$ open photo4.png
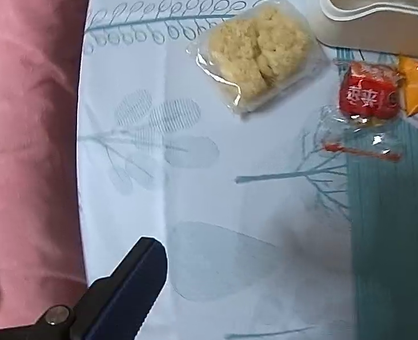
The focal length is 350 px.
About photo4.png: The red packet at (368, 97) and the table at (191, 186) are 14.3 cm apart.
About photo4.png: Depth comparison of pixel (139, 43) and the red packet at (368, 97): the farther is pixel (139, 43).
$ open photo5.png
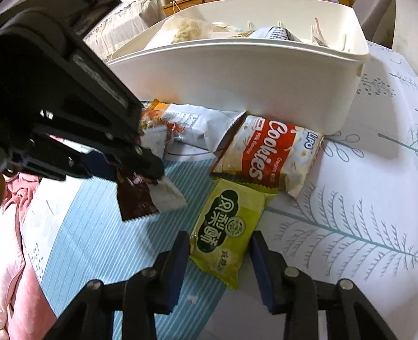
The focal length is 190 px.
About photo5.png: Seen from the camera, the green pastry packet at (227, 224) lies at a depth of 11.8 cm.
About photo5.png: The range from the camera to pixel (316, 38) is 12.6 cm.
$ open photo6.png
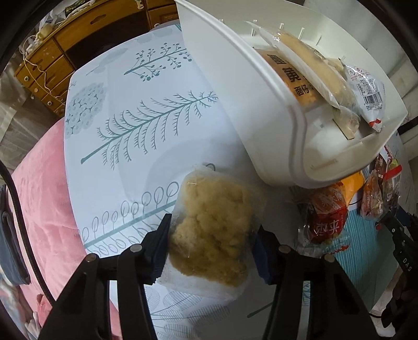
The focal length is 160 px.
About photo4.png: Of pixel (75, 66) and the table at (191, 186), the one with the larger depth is pixel (75, 66).
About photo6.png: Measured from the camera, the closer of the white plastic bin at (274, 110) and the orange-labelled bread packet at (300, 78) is the white plastic bin.
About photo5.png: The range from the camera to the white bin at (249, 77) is 13.4 cm.
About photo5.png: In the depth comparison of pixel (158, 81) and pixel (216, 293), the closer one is pixel (216, 293).
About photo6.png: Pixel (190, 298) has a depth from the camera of 11.0 cm.
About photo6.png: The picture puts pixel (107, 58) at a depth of 17.2 cm.
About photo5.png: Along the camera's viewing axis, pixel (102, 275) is 14.5 cm out.
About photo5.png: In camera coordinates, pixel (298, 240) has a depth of 11.6 cm.
